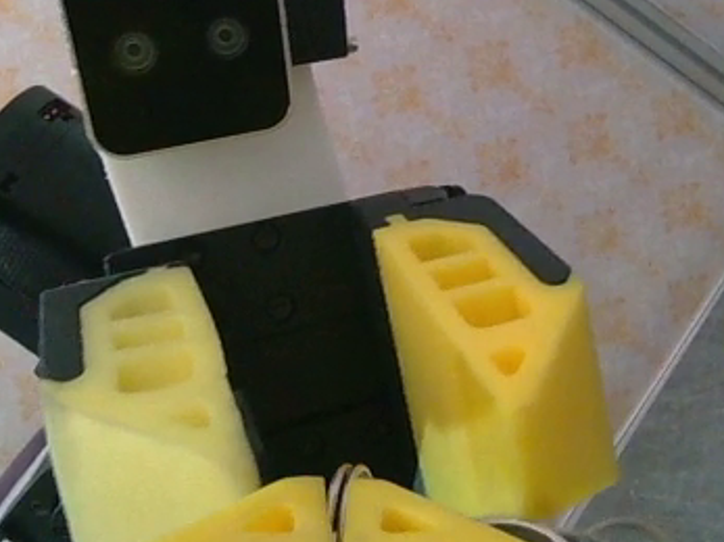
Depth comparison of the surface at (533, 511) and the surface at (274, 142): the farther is the surface at (274, 142).
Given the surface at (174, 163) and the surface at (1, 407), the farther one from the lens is the surface at (1, 407).
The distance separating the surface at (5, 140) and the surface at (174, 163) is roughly 85 millimetres.
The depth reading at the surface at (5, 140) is 226 millimetres.
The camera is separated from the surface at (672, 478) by 670 millimetres.
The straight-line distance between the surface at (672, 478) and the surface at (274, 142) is 597 millimetres.
